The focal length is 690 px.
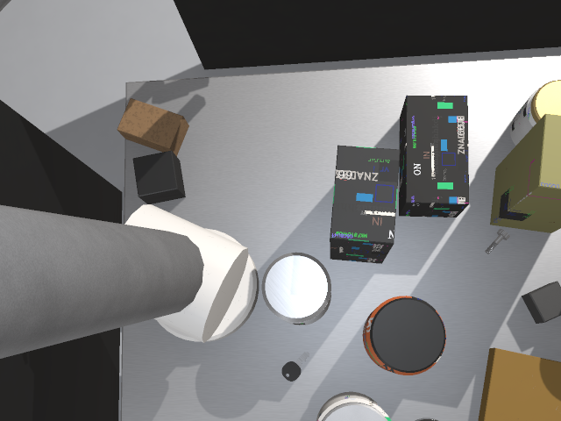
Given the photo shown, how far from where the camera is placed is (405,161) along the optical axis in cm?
78.6

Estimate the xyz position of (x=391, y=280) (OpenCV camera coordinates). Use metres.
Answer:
(0.133, 0.084, 0.834)

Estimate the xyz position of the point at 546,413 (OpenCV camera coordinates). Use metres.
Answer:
(0.290, 0.221, 0.764)

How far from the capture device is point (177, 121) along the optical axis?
2.790 ft

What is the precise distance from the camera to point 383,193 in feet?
2.27

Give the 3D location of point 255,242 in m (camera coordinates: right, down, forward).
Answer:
(-0.031, 0.040, 0.855)

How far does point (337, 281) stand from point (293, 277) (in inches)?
4.72

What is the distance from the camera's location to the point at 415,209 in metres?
0.80

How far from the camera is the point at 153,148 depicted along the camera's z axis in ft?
2.90

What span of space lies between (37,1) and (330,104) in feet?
3.62

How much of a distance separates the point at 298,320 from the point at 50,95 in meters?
1.14

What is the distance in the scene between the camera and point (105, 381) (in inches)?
54.92

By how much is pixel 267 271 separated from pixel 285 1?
0.74 meters

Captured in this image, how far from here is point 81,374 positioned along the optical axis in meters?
1.26

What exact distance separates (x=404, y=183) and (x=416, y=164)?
0.087 feet

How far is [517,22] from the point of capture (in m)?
1.44

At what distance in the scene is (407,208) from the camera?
0.80 m
